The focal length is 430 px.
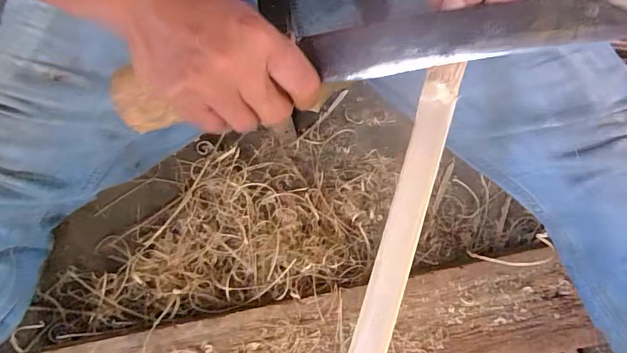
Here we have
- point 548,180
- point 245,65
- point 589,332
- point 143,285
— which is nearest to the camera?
point 245,65

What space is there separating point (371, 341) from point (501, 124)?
0.22m

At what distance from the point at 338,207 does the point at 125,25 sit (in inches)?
13.05

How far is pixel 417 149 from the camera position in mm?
261

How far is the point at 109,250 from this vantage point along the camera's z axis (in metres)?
0.55

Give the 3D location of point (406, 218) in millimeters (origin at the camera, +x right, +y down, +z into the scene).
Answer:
(57, 25, 259)

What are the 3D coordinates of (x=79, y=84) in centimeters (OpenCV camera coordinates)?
(-19.8, -7.9, 38.6)

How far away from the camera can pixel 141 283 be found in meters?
0.53

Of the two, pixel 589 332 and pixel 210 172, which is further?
pixel 210 172

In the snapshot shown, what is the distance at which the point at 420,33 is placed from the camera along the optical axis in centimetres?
26.0

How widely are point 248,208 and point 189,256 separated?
0.09 metres

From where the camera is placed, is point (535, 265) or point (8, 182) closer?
point (8, 182)

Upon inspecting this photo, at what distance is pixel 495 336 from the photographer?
451mm

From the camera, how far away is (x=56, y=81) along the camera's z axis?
15.13 inches

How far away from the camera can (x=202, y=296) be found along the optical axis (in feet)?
1.69

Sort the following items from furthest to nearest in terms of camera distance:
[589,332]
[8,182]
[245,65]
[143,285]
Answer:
1. [143,285]
2. [589,332]
3. [8,182]
4. [245,65]

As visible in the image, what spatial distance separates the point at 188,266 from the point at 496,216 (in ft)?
1.26

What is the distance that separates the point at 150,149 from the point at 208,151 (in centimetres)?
11.2

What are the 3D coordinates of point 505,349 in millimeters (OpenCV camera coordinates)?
(206, 185, 447)

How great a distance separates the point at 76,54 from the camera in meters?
0.38

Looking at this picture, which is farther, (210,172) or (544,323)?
(210,172)

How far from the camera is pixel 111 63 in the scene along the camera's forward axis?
0.38 metres

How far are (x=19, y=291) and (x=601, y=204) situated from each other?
22.40 inches
